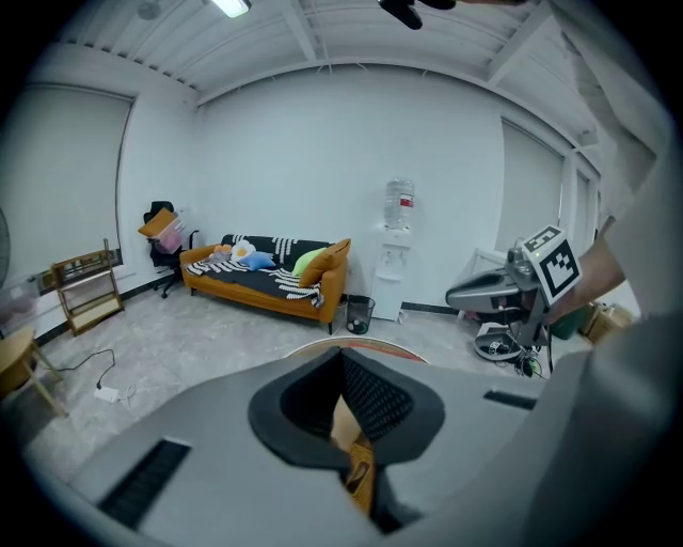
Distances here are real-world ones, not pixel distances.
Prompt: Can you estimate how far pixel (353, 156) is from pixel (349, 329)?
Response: 5.7 feet

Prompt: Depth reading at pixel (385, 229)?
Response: 4.7 feet

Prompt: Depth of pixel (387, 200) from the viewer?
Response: 4.6 feet

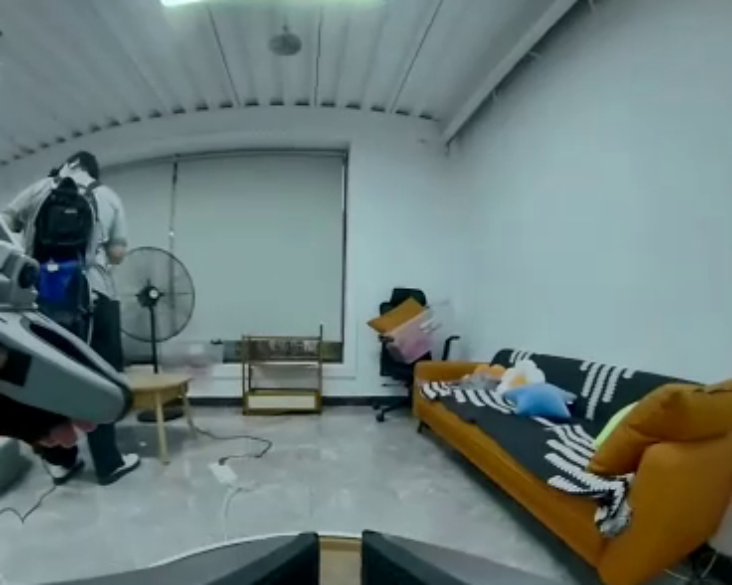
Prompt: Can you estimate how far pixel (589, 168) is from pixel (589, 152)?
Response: 0.3 feet

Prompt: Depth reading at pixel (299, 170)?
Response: 10.4 feet

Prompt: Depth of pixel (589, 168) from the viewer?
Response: 5.2 feet

